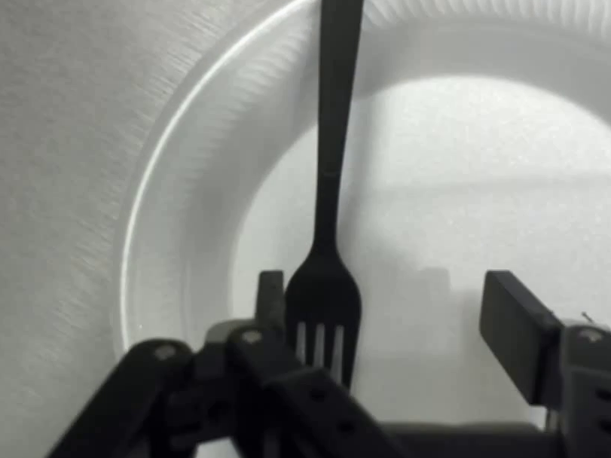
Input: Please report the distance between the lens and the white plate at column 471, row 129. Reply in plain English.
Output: Somewhere near 0.187 meters.
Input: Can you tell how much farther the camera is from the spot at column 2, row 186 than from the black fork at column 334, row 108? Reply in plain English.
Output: Around 0.041 meters, I think.
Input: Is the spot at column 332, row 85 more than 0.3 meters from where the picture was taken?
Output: No.
